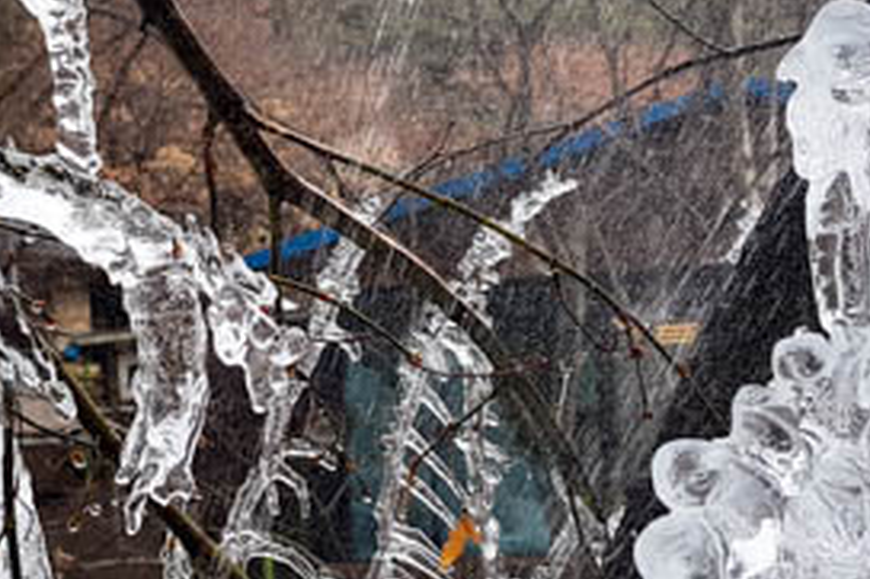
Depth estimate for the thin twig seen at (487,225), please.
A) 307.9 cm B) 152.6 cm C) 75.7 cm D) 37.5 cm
B
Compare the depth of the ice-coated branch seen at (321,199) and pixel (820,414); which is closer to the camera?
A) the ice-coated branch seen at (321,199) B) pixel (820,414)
B
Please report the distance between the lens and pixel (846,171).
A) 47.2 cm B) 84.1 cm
B
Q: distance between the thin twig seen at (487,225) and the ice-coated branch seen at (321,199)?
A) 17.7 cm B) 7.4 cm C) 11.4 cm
C
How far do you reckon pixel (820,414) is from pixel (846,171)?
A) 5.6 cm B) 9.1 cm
B
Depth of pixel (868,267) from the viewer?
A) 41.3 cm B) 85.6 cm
B
